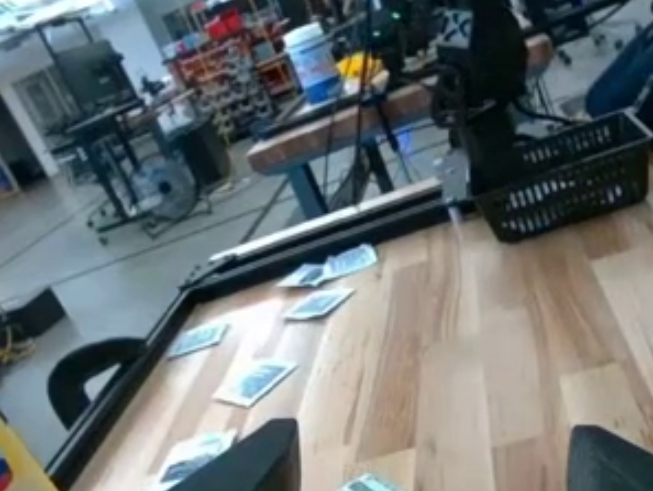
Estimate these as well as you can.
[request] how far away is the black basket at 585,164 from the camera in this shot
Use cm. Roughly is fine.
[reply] 62 centimetres.
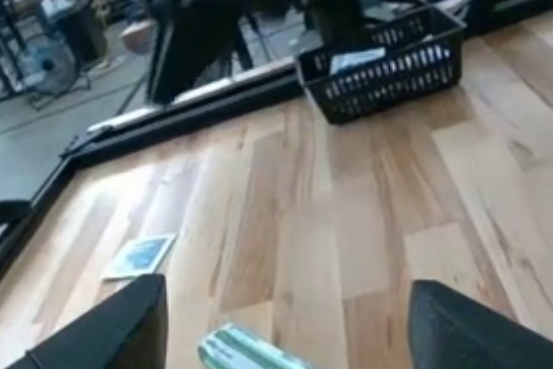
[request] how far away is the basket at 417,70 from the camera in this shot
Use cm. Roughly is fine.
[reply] 63 centimetres.
